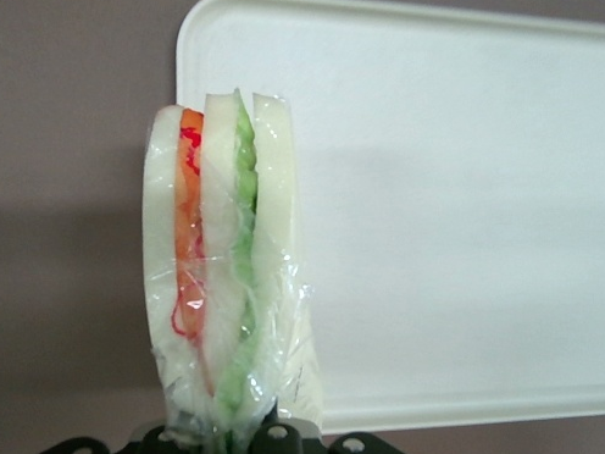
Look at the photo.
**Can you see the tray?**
Yes.

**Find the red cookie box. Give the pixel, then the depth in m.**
I can't find the red cookie box in this picture.

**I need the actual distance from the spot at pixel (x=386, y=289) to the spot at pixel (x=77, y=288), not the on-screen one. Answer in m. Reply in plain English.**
Close to 0.193 m.

